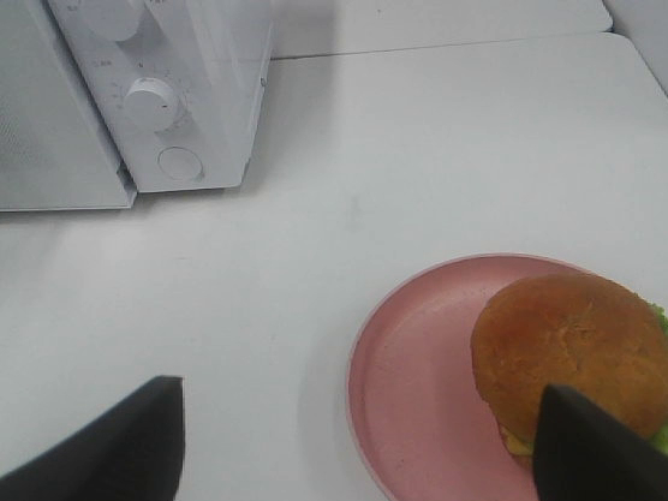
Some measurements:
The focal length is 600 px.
Operator: Relative to the gripper, is the pink plate seen at (412, 385) on the left? (Y/N)
Robot: N
Operator: State the lateral offset of the microwave seen at (162, 96) with respect to the gripper tips. Roughly is fine.
Robot: 14 cm to the left
Operator: In image space from the wrist cam, does the gripper go up or down toward the microwave seen at (162, 96)?
Robot: up
